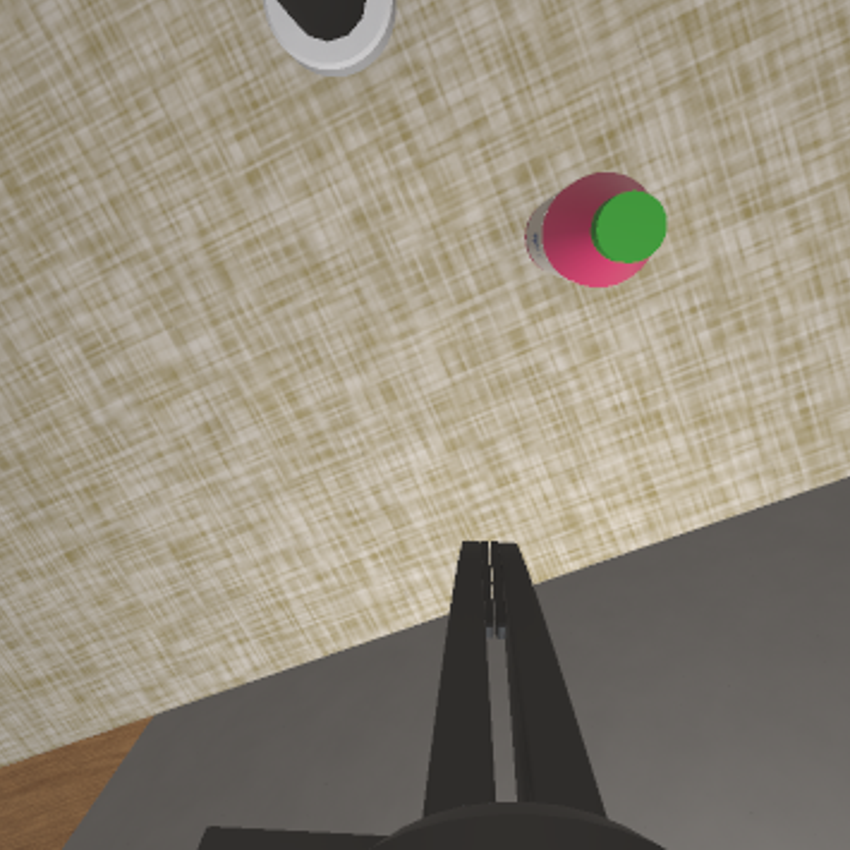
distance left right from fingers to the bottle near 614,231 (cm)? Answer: Something like 5.6 cm to the right.
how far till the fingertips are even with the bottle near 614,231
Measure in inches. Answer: Around 4.3 in to go.
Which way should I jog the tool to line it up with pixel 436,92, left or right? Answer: Left, I think.
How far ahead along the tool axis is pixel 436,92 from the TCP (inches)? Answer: That'd be 12.0 in.
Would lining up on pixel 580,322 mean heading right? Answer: Yes.
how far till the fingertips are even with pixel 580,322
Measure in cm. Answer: Something like 29.4 cm.
